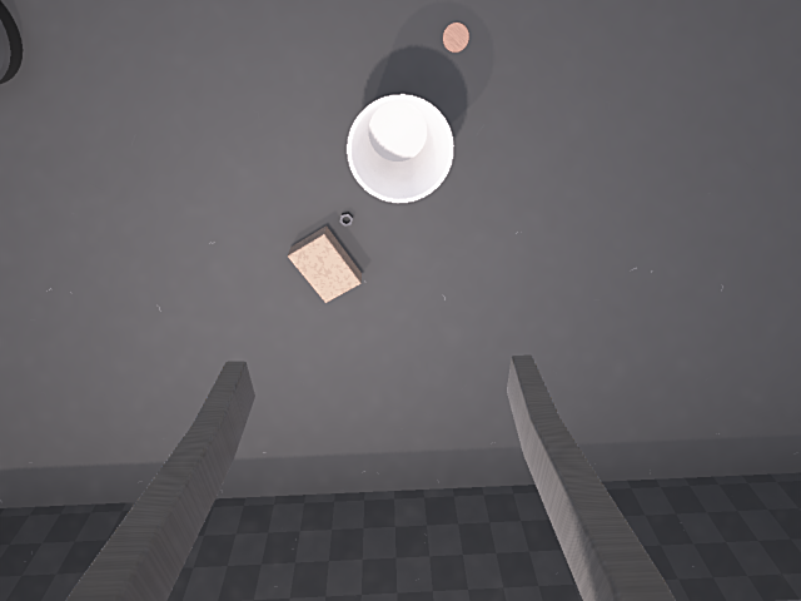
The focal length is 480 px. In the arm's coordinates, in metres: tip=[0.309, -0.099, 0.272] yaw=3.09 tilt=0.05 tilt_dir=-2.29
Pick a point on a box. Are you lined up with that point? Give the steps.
Box: at (326, 264)
Going straight down, the gripper lands at: (379, 141)
Offset right in the picture ≈ -0.065 m
Offset up in the picture ≈ -0.125 m
Picture right, in the arm's axes = (cos(yaw), sin(yaw)) = (cos(3.09), sin(3.09)) = (-0.999, 0.052)
Picture up, in the arm's axes = (-sin(yaw), cos(yaw)) = (-0.052, -0.999)
Move = offset right * picture right + offset up * picture up = -0.065 * (-0.999, 0.052) + (-0.125) * (-0.052, -0.999) = (0.071, 0.121) m
New position = tip + move = (0.309, -0.099) + (0.071, 0.121) = (0.380, 0.022) m
Distance to move = sqrt(0.071^2 + 0.121^2) = 0.140 m
Lined up (within 0.02 m)? 0.140 >= 0.02, so no
